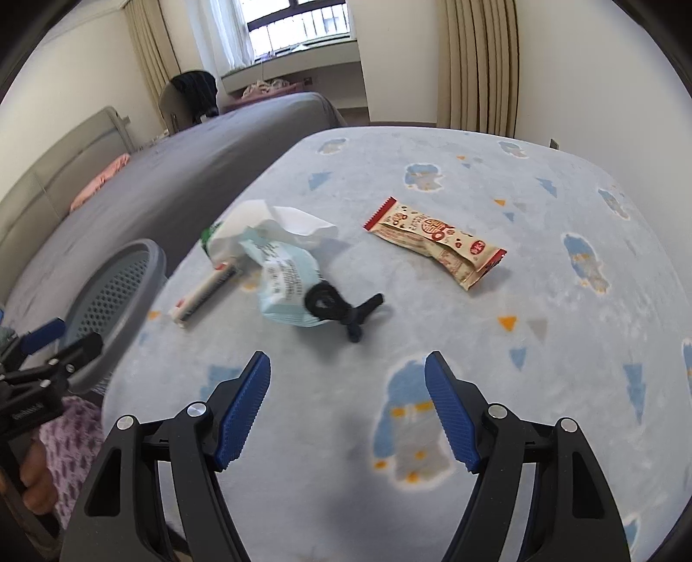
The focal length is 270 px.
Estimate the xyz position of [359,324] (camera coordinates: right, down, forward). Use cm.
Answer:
(0.8, 2.0, 18.8)

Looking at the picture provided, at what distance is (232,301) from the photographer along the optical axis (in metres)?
0.231

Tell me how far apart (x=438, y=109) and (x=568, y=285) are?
5.782 ft

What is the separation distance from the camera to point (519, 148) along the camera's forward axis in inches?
14.70

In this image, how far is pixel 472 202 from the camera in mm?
273

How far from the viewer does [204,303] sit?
0.771ft

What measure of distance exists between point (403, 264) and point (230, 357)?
16.5 centimetres

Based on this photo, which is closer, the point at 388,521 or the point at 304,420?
the point at 388,521

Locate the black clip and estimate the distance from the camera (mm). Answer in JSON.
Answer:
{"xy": [342, 309], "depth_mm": 164}

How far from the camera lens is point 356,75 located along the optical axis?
69.21 inches

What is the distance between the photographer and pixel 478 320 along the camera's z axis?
18.2 centimetres

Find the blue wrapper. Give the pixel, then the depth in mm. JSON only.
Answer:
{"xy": [286, 285], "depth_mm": 167}

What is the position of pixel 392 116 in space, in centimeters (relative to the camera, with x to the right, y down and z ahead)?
(32.9, -131.3, 161.9)

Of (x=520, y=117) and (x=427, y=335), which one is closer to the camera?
(x=427, y=335)

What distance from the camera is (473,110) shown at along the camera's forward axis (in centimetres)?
124.5

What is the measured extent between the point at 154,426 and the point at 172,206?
573 millimetres

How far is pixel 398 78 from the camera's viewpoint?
1352mm

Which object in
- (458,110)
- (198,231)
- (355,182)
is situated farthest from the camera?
(458,110)

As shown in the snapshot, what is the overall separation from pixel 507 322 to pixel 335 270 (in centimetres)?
15.1
